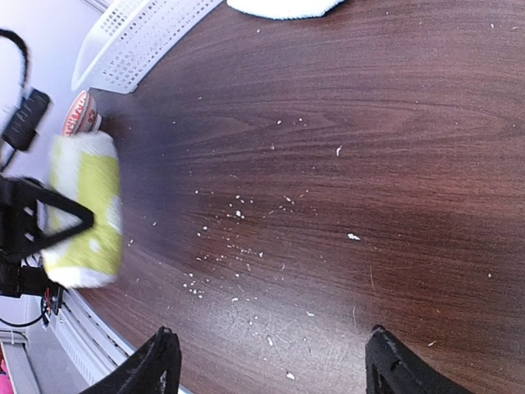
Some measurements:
To bring the jaws onto the basket near 135,32 vertically in the wrist view, the gripper should travel 175 millimeters up.
Looking down the gripper's axis, the fingertips are behind the lime-green towel near 86,260 by 92 millimeters.
Moving straight along its axis, the tool tip reaches the level of the basket near 135,32 after 341 millimeters.
